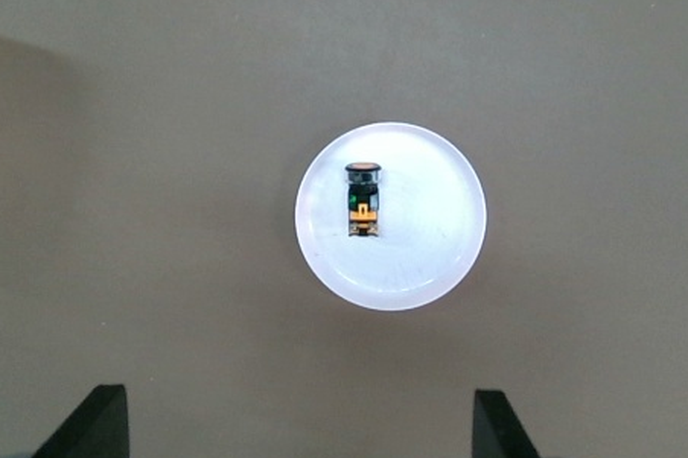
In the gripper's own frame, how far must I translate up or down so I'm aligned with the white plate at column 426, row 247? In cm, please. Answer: Move the gripper 4.6 centimetres down.
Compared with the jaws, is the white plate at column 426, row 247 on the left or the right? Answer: Hmm, right.
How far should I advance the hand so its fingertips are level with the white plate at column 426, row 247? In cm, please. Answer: Around 41.9 centimetres to go.
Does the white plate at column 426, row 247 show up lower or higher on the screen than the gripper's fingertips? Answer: In the shot, the white plate at column 426, row 247 appears higher than the gripper's fingertips.
